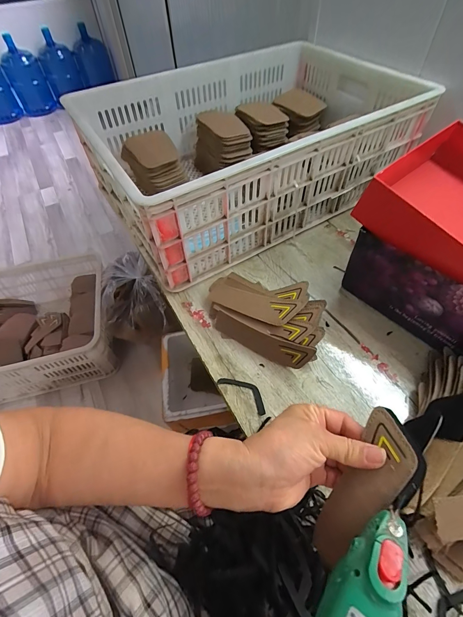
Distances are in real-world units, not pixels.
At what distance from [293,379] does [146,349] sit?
0.668m

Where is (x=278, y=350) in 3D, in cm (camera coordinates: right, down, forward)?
(6.7, 5.9, 41.6)

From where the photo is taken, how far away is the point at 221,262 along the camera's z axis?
544 mm

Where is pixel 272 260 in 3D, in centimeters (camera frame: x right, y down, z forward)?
(7.8, -9.3, 56.4)

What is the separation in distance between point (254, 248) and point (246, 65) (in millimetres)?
511

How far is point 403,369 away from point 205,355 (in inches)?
11.36

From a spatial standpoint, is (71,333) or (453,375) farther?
(71,333)

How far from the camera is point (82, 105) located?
2.071 ft

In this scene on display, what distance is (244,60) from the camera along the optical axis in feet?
2.364

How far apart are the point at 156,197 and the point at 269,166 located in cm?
18.2

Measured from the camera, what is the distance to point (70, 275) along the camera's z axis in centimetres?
121.2

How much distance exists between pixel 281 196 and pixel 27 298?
121.4cm

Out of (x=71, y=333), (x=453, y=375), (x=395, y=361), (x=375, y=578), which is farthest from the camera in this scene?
(x=71, y=333)

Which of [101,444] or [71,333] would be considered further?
[71,333]

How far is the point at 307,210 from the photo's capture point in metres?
0.580

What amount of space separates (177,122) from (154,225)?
1.683 ft

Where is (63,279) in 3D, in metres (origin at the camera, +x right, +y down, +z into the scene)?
(-0.699, -0.120, 1.223)

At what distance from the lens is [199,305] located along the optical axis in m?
0.502

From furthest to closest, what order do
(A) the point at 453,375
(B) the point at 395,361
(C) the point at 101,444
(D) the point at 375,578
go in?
(B) the point at 395,361 > (A) the point at 453,375 > (C) the point at 101,444 > (D) the point at 375,578

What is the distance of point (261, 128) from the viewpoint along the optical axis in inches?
27.86

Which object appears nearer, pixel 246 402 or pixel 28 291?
pixel 246 402

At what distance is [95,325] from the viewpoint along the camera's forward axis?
3.112 ft

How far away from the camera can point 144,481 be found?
240mm
